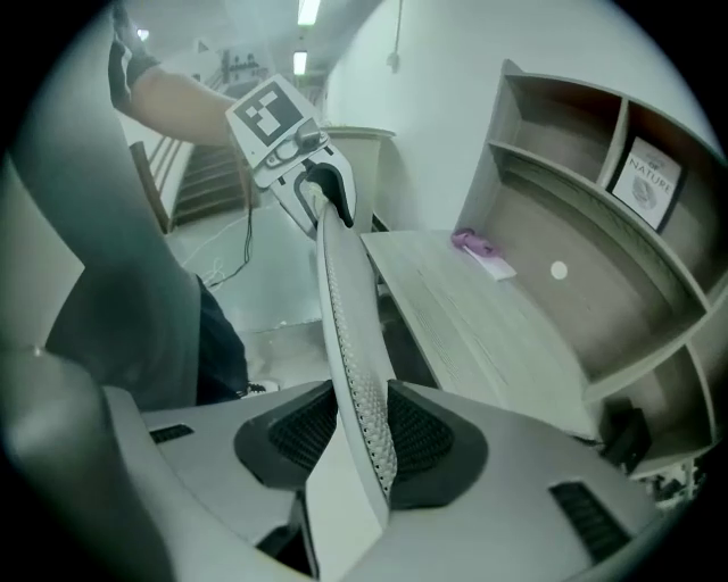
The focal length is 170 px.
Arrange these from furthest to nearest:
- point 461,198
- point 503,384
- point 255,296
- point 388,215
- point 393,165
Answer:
point 388,215, point 393,165, point 255,296, point 461,198, point 503,384

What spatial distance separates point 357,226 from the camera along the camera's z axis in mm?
1015

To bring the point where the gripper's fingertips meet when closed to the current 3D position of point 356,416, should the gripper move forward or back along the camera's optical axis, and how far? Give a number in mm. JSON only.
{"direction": "back", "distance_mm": 22}

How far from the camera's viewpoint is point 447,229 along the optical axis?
2.470ft

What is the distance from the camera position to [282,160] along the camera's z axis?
6.05 inches

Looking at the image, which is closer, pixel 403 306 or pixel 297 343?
pixel 403 306

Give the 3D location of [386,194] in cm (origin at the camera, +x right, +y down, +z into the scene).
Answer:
(17.6, -78.6, 123.3)

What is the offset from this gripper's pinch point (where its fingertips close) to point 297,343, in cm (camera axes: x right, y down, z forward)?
(-41.0, 25.9, 90.8)

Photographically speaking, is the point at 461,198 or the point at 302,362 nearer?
the point at 461,198

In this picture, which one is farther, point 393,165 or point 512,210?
point 393,165

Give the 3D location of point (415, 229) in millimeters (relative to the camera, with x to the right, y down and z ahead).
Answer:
(321, -405, 997)

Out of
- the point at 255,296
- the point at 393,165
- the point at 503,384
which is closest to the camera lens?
the point at 503,384

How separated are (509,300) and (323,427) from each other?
0.52 meters

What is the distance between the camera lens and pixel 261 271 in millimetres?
1036

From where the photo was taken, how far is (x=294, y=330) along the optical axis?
107.5cm

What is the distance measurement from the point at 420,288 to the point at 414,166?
0.87 meters

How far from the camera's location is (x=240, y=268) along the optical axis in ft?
3.34

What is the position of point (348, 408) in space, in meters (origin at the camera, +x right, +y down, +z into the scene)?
(-0.009, 0.066, 0.087)

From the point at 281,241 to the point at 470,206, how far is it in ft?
4.13

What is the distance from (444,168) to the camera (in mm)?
653

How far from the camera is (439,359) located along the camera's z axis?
27.7 cm

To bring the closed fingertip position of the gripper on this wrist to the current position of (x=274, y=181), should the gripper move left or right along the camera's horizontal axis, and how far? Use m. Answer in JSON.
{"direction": "left", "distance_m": 0.098}

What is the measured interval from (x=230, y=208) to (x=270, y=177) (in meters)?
2.25

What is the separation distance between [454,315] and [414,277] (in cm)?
13.2

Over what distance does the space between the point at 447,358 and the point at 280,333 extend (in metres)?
1.05

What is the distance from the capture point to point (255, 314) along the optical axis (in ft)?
2.90

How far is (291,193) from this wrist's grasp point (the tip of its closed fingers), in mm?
209
